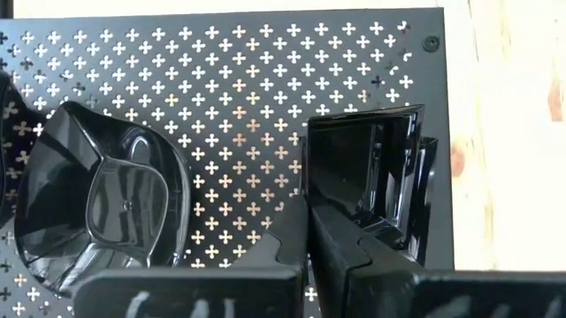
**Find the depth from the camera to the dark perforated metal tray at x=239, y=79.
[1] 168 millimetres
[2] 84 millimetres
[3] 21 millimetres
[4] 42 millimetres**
[1] 168 millimetres

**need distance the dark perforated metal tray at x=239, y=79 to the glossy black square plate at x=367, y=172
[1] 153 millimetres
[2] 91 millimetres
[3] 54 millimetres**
[2] 91 millimetres

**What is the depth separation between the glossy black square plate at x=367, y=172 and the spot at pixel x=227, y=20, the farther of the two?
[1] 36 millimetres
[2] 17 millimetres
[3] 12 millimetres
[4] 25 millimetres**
[1] 36 millimetres

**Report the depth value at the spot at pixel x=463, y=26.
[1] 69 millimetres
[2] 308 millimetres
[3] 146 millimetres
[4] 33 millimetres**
[2] 308 millimetres

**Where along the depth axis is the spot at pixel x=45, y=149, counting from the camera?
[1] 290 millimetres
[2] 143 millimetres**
[2] 143 millimetres

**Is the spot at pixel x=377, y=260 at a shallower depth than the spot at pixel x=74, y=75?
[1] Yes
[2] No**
[1] Yes

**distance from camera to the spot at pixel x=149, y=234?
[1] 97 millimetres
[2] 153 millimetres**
[2] 153 millimetres

